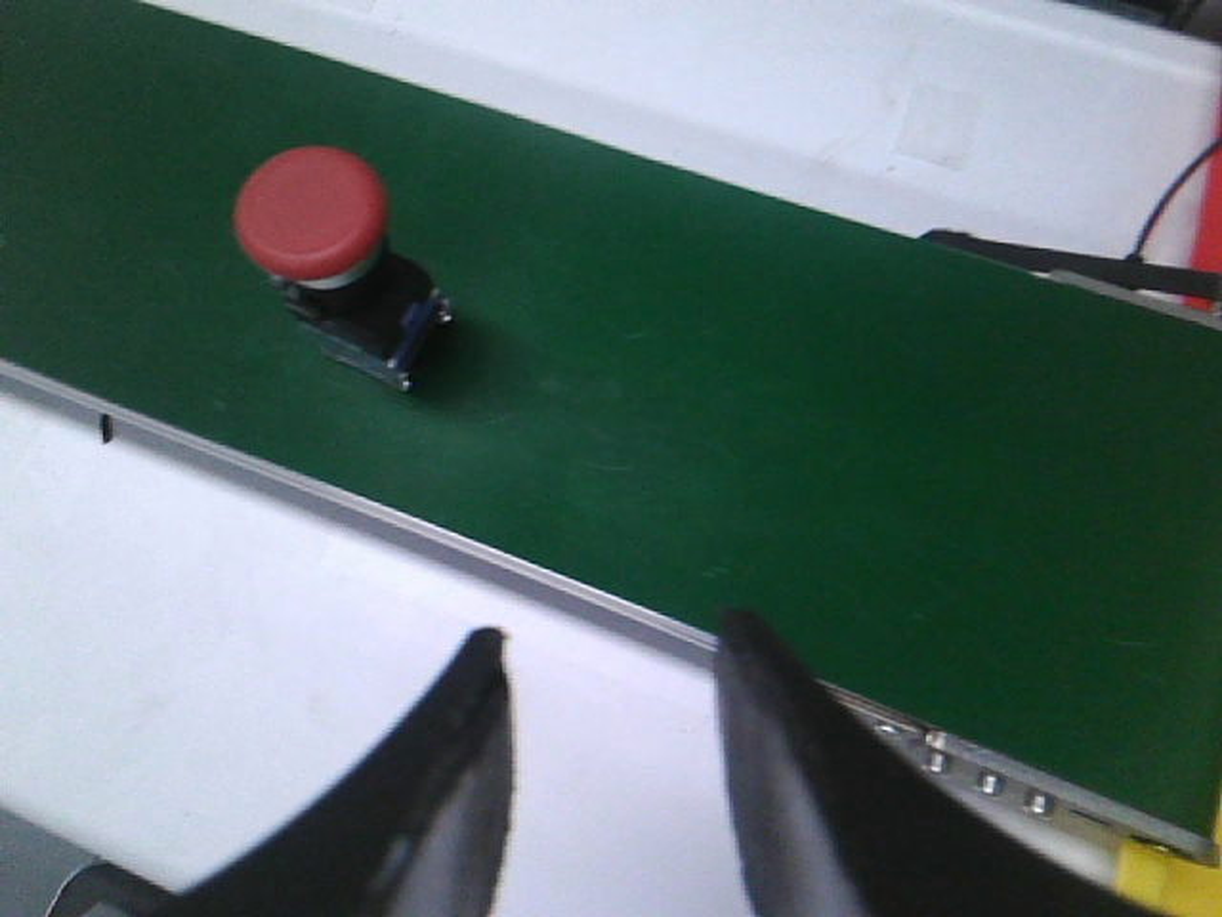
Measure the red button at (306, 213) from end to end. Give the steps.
Real size ≈ 3.5 cm
Opposite edges: (235, 213), (386, 213)
Size in the image = 386 - 235 = 151 px
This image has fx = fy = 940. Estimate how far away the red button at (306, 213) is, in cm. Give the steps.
Depth = focal length * real size / size in the image = 940 * 3.5 / 151 = 21.8 cm
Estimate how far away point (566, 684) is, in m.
0.338
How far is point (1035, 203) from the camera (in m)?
0.394
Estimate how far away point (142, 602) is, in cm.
35.2
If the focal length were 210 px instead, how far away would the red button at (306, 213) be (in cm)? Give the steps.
Depth = focal length * real size / size in the image = 210 * 3.5 / 151 = 4.9 cm
